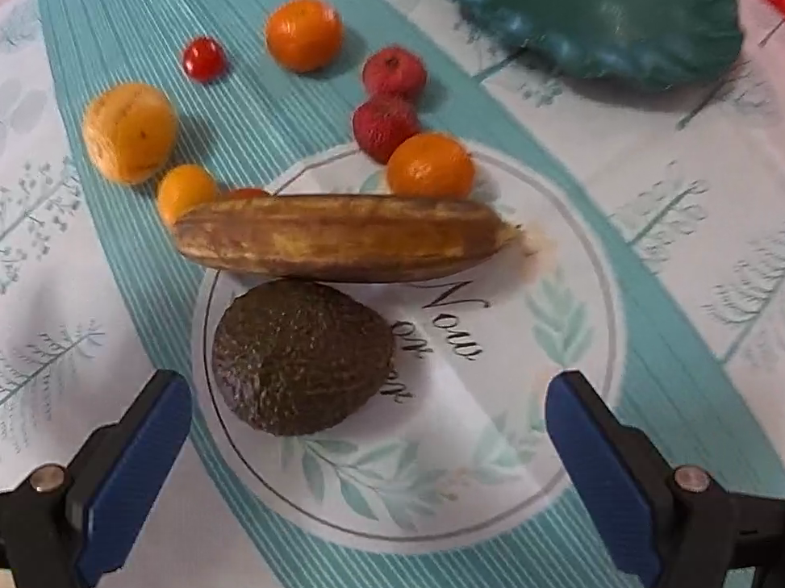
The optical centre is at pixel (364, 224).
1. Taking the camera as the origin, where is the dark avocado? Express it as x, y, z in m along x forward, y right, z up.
(0.163, -0.023, -0.039)
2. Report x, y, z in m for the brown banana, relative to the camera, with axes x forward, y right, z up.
(0.173, -0.005, 0.000)
